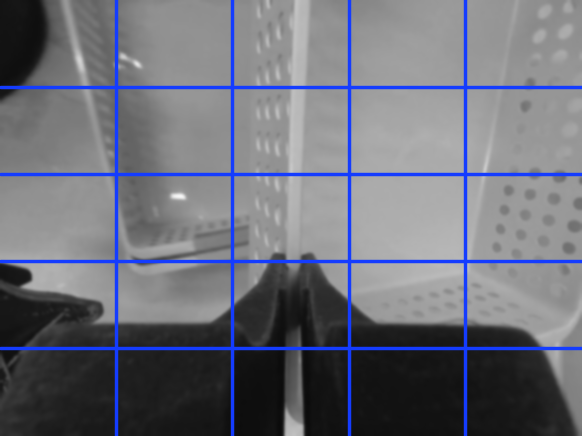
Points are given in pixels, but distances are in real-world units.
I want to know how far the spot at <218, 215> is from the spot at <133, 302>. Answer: 14.2 cm
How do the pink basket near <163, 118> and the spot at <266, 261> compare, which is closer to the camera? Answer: the spot at <266, 261>
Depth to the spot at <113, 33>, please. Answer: 46.3 cm
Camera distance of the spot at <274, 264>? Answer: 12.8 cm
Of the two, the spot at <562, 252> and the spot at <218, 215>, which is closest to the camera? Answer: the spot at <562, 252>
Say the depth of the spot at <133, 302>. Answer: 41.5 cm
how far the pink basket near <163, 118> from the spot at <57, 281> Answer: 23.2 cm
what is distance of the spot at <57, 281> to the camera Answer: 40.7 cm
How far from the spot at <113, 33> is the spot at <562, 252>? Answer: 54.6 cm
